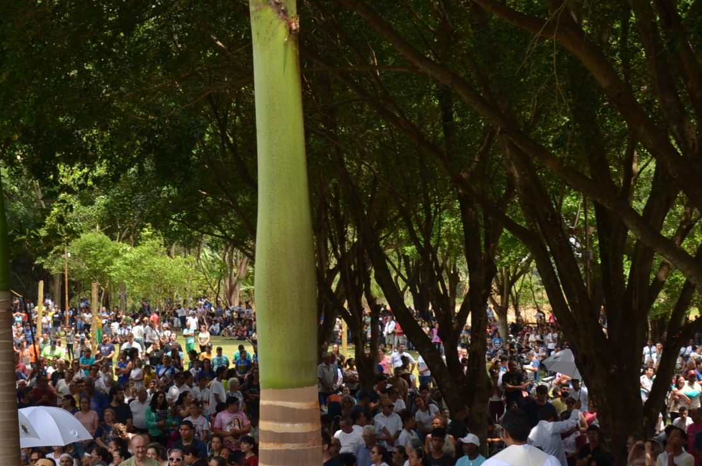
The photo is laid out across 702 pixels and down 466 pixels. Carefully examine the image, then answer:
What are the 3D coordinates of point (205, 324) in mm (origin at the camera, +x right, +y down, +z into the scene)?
(-7810, 4880, 67569)

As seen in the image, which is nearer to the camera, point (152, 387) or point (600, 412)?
point (600, 412)

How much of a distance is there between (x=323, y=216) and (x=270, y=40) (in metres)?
21.5

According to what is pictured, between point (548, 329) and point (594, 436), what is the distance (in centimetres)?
3906

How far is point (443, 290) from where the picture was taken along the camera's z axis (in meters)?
27.4

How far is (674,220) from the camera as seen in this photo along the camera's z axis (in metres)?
32.0

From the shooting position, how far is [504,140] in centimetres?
1391

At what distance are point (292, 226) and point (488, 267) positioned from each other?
15.8 meters

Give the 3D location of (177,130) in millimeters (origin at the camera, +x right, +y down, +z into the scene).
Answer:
(-2522, -1492, 18195)

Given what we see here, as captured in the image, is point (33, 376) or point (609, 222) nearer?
point (609, 222)

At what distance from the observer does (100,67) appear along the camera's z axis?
14197mm

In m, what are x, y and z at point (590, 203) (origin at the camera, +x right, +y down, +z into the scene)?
(4.22, -0.53, 22.68)

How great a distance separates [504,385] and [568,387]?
4.91 m

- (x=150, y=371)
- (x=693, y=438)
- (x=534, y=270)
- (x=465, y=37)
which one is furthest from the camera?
(x=534, y=270)

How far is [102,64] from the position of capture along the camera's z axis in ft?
46.4

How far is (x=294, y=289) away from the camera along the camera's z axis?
5.31 metres

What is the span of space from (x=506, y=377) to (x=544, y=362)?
4.85 meters

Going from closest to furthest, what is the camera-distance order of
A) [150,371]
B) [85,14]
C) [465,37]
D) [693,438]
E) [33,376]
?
[85,14], [465,37], [693,438], [33,376], [150,371]

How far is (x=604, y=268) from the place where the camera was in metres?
16.9

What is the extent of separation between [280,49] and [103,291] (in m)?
69.7

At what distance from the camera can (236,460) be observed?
16.2 metres

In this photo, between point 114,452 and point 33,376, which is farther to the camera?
point 33,376

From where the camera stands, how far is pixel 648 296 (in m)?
17.3
